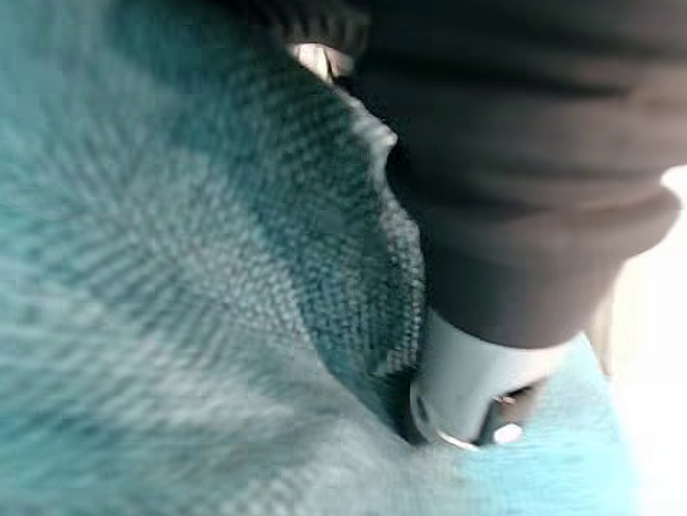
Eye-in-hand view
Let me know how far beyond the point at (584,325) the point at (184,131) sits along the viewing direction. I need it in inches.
Approximately 0.9 in.
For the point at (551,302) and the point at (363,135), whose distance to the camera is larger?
The point at (363,135) lies farther out.
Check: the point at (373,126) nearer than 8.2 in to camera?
Yes.
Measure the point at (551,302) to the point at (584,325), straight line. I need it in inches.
It's about 0.4 in.
